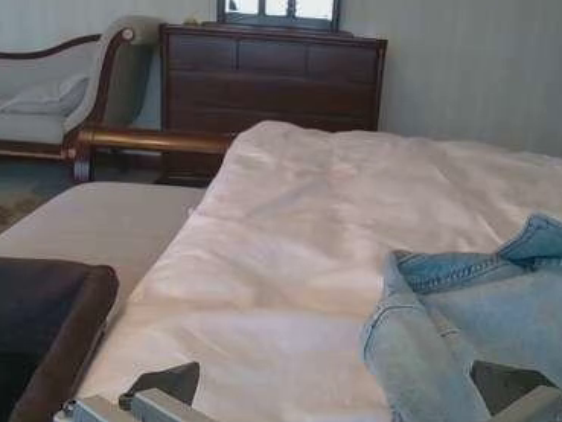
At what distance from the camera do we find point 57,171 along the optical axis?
352.6 cm

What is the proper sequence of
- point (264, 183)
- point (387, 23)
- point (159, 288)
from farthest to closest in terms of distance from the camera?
point (387, 23) → point (264, 183) → point (159, 288)

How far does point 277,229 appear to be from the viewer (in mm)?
825

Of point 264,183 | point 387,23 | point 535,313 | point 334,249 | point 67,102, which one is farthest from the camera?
point 387,23

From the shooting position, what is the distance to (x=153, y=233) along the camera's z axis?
1334 millimetres

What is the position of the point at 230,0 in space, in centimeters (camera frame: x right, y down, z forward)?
(-28.8, -120.9, 352.2)

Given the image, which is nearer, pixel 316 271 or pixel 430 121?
pixel 316 271

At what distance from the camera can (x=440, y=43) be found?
11.804 feet

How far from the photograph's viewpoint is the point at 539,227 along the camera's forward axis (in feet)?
1.595

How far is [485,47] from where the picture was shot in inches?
141.62

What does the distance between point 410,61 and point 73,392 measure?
348.6 centimetres

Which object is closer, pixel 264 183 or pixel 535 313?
pixel 535 313

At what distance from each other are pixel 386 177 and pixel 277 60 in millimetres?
2106

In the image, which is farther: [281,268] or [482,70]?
[482,70]

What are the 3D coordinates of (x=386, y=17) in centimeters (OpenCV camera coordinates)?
(62.0, -113.9, 356.4)

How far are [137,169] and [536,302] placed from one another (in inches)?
118.91

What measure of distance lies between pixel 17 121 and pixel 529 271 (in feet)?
9.686

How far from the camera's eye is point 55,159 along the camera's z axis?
304.3 centimetres

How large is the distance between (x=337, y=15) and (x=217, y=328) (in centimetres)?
325.8

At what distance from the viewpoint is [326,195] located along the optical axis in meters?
1.066

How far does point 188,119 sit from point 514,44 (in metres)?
1.989

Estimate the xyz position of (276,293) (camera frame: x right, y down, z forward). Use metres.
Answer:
(-0.005, 0.090, 0.654)

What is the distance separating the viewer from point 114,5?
3579 mm
